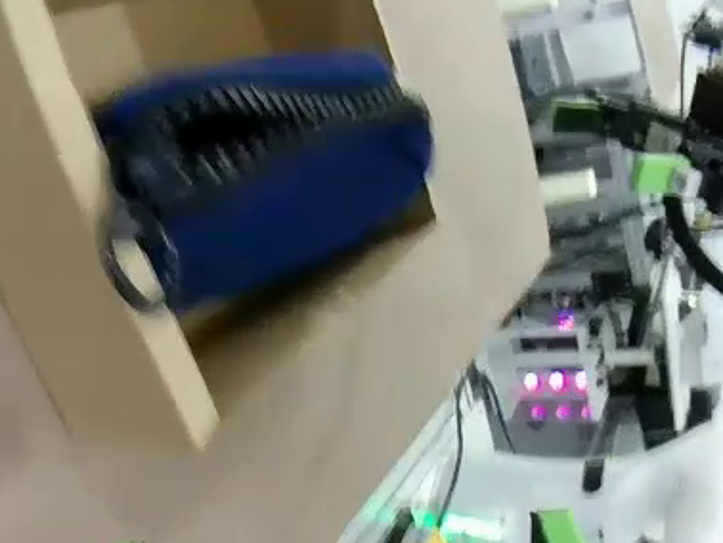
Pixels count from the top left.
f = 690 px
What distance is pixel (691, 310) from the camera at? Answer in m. About 2.413 m.
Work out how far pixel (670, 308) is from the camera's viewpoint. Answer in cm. Pixel (670, 308) sits about 232.1 cm away.
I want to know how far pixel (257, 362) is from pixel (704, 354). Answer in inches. 94.9 in or so.
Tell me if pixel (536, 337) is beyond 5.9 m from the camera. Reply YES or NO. NO
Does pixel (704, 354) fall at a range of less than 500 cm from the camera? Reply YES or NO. YES
